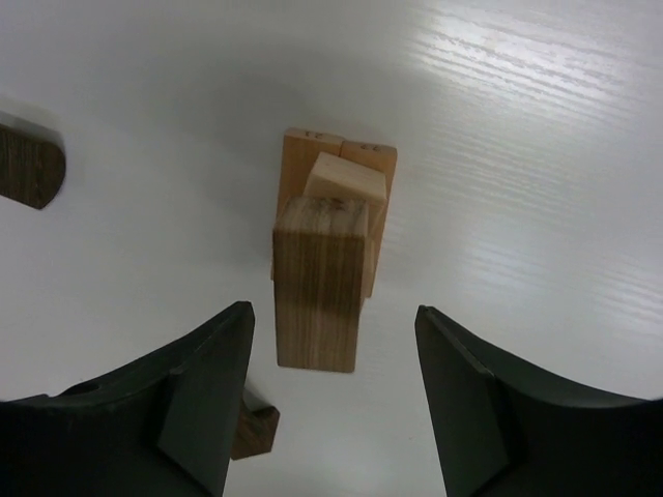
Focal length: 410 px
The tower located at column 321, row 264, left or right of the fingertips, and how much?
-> 3 mm to the left
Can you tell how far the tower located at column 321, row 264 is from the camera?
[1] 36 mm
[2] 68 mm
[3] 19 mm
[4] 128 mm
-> [4]
